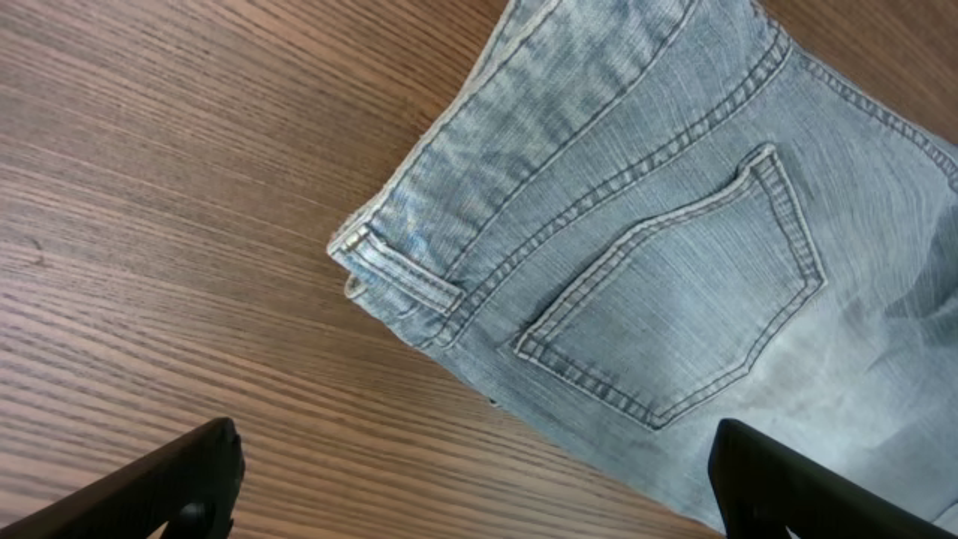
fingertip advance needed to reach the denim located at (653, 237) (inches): 4.8
